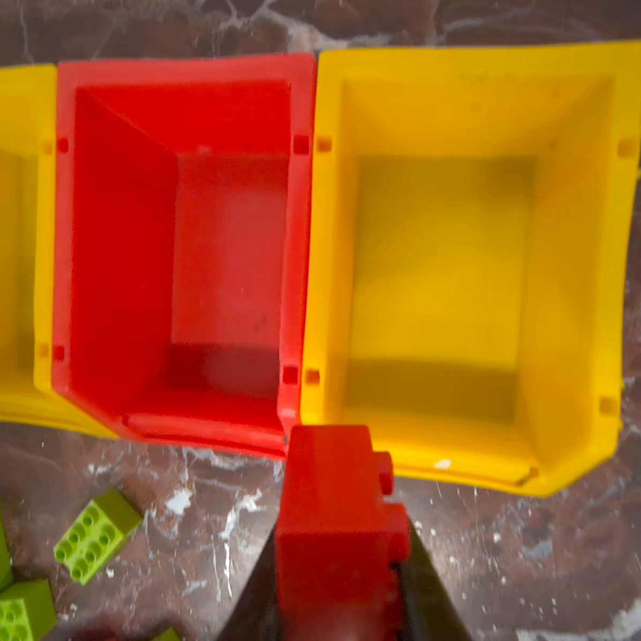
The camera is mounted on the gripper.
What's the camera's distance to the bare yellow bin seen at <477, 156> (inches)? 8.0 inches.
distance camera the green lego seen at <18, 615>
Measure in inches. 9.9 inches.
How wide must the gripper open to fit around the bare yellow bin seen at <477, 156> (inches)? 4.6 inches.
